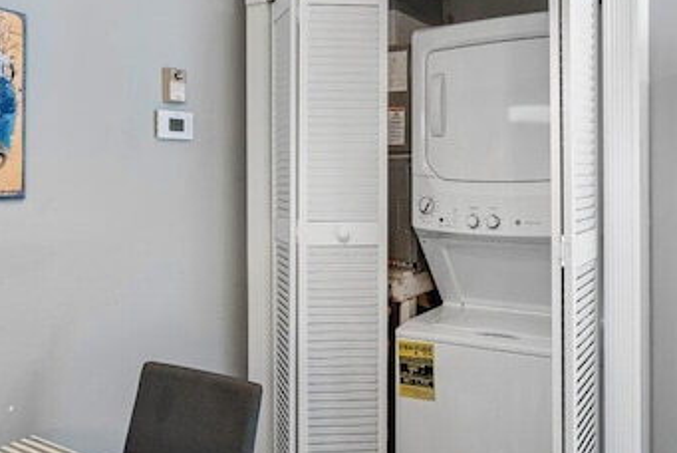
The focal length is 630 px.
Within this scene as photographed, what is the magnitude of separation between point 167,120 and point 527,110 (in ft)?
4.08

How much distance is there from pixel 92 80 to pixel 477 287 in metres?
1.49

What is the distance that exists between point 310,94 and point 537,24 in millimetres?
779

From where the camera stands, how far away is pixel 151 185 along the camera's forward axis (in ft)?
7.40

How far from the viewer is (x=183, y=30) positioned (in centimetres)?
232

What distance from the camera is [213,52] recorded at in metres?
2.43

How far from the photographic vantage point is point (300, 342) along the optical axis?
7.26 ft

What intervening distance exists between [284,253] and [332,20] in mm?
838

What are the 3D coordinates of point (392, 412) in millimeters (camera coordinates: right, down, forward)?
(217, 716, 2489)

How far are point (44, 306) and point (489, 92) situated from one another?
155cm

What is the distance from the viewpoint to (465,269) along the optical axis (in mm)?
2313

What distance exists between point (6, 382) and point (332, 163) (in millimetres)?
1158

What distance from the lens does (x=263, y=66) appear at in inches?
96.2

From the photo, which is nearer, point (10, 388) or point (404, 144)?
point (10, 388)

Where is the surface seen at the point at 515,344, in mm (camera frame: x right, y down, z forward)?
(560, 369, 1967)

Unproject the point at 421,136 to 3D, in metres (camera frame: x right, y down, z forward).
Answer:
(0.31, -0.33, 2.26)

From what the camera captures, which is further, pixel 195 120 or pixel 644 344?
pixel 195 120

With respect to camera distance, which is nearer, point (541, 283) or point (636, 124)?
point (636, 124)

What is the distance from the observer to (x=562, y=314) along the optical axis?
159 centimetres

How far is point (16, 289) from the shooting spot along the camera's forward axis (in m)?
1.92

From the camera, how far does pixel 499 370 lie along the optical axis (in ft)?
6.54
